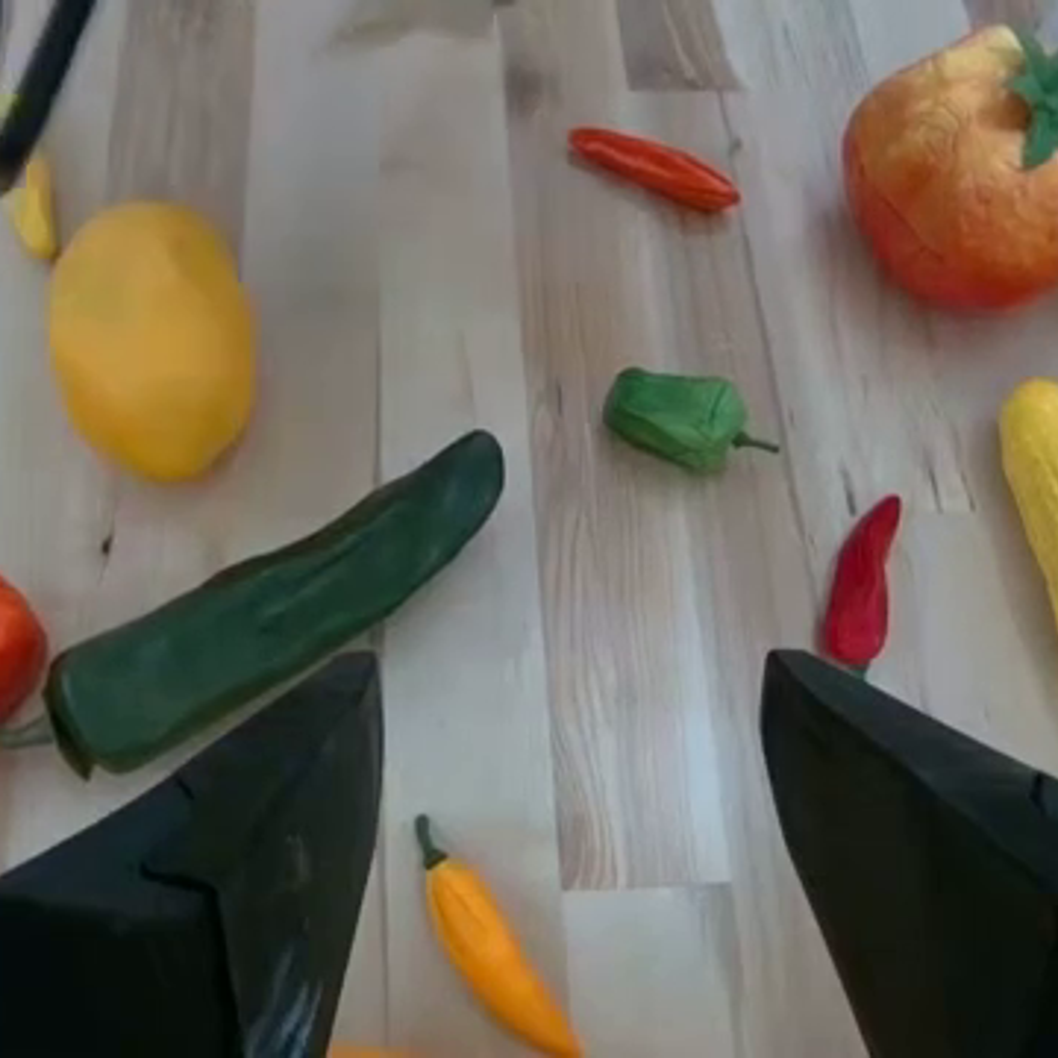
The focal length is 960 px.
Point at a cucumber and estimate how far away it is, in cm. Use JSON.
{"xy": [271, 615], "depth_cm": 23.1}
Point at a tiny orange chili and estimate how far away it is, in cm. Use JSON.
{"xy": [495, 947], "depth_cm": 22.2}
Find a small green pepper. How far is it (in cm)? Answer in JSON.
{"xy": [677, 418], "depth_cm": 26.4}
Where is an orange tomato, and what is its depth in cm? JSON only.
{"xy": [994, 160], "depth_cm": 25.5}
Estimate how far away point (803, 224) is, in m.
0.32
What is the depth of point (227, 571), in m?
0.24
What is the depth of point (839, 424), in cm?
29.0
